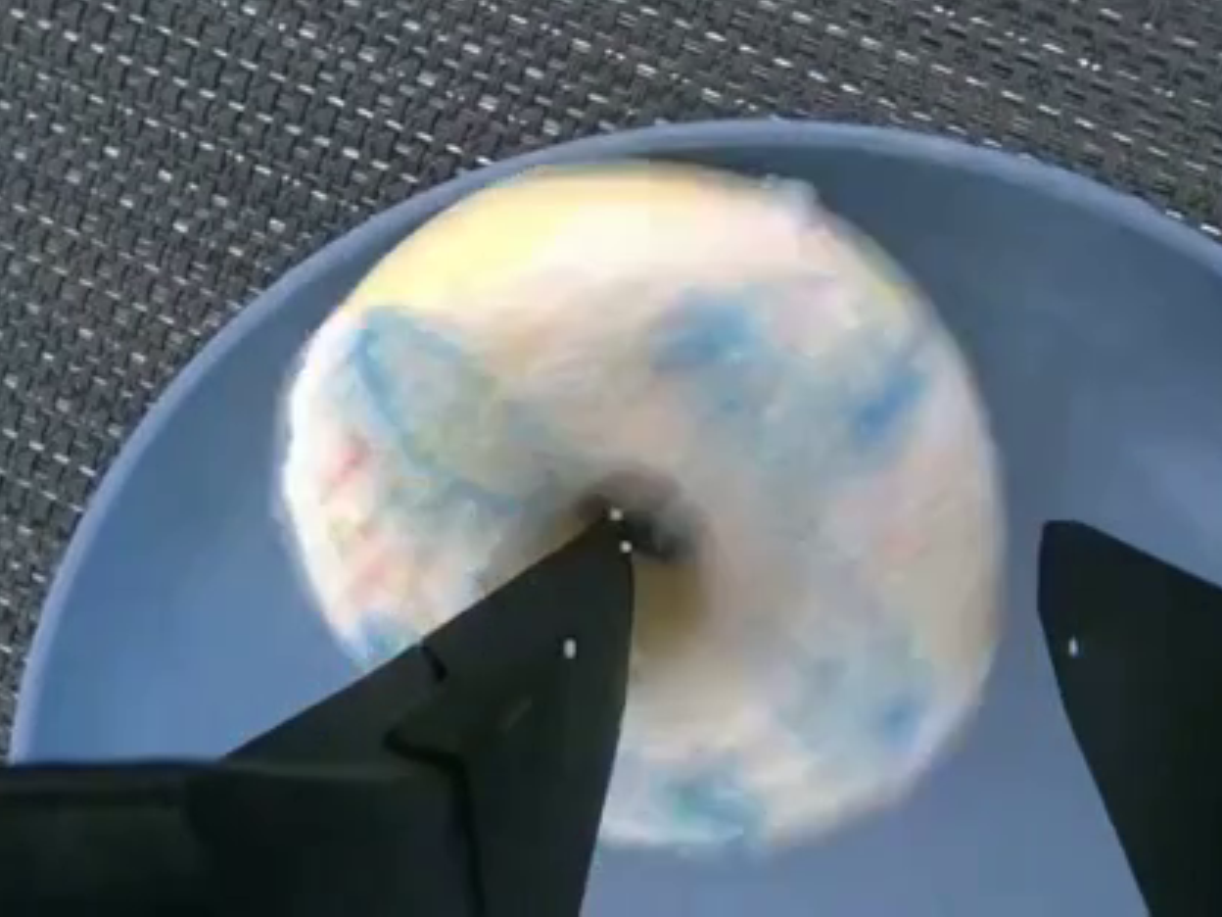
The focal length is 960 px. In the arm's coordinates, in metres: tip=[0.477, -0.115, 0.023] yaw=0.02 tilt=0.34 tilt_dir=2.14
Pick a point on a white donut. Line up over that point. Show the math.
White donut: pixel (656, 459)
Spot straight below the gripper: (839, 557)
Gap right in the picture: about -0.018 m
Gap up in the picture: about 0.012 m
Picture right, in the arm's axes = (cos(yaw), sin(yaw)) = (cos(0.02), sin(0.02)) = (1.000, 0.020)
Picture up, in the arm's axes = (-sin(yaw), cos(yaw)) = (-0.020, 1.000)
Move = gap right * picture right + gap up * picture up = -0.018 * (1.000, 0.020) + 0.012 * (-0.020, 1.000) = (-0.018, 0.012) m
New position = tip + move = (0.477, -0.115) + (-0.018, 0.012) = (0.459, -0.103) m
Length of the move = sqrt((-0.018)^2 + 0.012^2) = 0.022 m
Lined up to begin with (within 0.02 m)? 0.022 >= 0.02, so no
